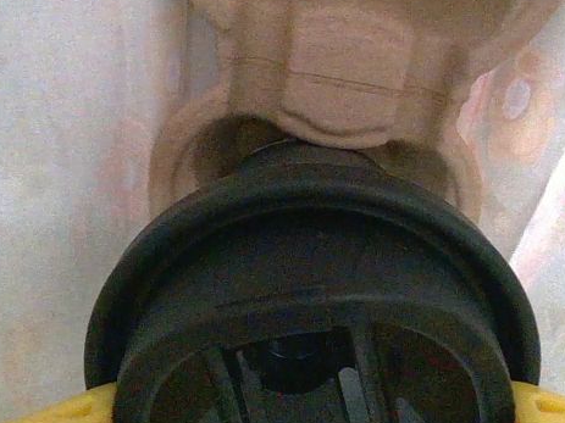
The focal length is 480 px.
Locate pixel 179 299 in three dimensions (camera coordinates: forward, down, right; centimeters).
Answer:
(8.2, 1.5, -1.7)

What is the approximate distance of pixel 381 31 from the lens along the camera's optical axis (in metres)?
0.128

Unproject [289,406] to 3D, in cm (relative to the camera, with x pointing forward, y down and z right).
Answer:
(8.3, 3.4, 0.1)

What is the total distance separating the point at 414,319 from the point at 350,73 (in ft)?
0.263

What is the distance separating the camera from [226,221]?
3.52 inches

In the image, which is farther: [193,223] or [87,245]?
[87,245]

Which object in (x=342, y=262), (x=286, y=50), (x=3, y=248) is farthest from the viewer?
(x=3, y=248)

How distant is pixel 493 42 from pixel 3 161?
17.3 centimetres

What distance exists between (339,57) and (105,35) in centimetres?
8.3

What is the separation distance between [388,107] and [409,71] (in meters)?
0.012

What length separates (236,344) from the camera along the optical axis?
7.4 centimetres

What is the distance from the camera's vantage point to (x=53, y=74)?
170 millimetres

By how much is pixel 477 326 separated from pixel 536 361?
0.031m

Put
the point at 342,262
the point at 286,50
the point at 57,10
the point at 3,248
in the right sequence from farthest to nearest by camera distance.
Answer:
the point at 3,248 > the point at 57,10 > the point at 286,50 > the point at 342,262

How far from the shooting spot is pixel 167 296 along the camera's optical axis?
0.084 meters

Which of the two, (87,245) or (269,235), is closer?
(269,235)

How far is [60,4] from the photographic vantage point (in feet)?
0.526

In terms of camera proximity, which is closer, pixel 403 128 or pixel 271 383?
pixel 271 383

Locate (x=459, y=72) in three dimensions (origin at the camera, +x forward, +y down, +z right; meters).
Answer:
(0.136, -0.040, 0.051)

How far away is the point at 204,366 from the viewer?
79 millimetres

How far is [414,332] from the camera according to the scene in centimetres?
7.7

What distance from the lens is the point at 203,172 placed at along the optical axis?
15.3cm

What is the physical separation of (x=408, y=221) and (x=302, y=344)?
2.9 cm
